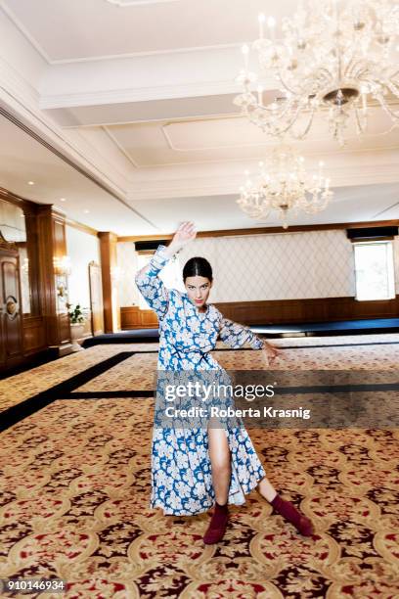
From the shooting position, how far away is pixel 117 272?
45.1 ft

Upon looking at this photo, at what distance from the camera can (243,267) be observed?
1410 cm

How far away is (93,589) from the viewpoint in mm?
1804

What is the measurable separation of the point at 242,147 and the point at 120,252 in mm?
7600

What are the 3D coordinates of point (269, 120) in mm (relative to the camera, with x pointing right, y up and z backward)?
(673, 1717, -4102)

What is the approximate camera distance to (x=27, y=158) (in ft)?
20.8

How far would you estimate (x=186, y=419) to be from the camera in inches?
83.2

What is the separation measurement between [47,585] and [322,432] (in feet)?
8.46

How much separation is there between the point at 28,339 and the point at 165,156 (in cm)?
461

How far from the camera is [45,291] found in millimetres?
9461

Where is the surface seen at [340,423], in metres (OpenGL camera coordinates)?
(1.31, -1.15, -3.95)

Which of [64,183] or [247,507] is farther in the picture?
[64,183]

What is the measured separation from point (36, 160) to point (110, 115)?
1814mm

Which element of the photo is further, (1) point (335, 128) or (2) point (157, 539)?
(1) point (335, 128)

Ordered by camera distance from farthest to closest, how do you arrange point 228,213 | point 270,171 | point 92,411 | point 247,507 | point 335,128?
point 228,213 → point 270,171 → point 92,411 → point 335,128 → point 247,507

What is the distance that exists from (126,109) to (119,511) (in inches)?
173

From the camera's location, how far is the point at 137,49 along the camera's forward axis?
459 centimetres

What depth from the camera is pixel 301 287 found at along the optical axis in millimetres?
14047

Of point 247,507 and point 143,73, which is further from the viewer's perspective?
point 143,73

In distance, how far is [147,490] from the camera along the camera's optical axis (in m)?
2.74

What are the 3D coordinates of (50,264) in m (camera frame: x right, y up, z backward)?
(-3.30, 0.77, -9.44)

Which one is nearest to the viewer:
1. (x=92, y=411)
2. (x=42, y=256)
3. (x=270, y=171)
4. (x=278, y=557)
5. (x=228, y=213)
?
(x=278, y=557)

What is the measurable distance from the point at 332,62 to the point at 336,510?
123 inches
